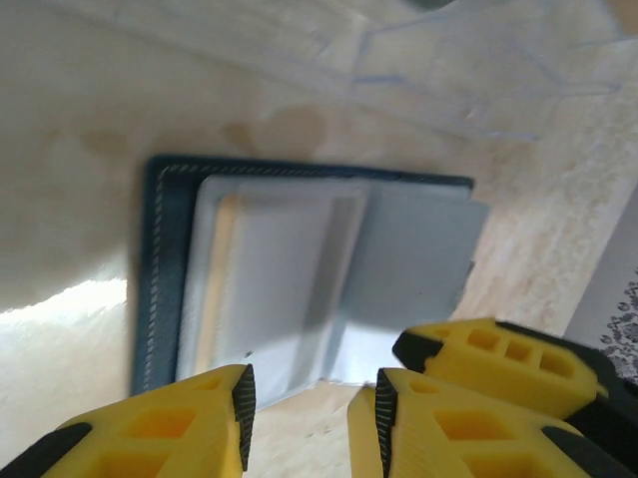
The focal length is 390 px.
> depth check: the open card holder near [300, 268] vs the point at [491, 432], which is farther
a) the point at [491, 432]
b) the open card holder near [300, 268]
b
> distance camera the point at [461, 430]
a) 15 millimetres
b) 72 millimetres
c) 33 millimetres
b
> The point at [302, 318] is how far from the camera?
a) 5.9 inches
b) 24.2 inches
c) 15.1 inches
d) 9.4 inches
a
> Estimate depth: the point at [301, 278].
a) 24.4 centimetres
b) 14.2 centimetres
b
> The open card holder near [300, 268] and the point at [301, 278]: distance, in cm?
0.5 centimetres
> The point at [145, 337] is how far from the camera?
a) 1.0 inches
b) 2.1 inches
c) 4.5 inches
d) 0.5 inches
c
